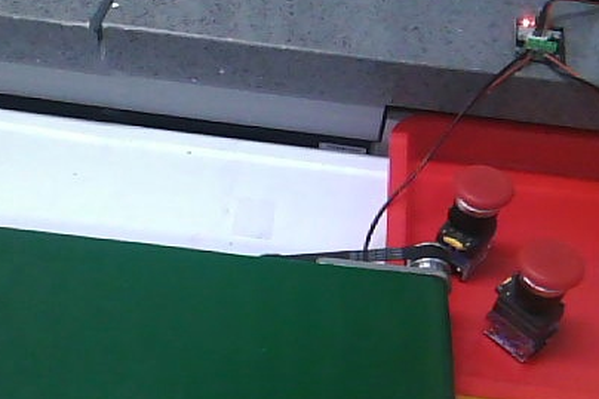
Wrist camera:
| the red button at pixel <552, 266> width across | 3 cm. |
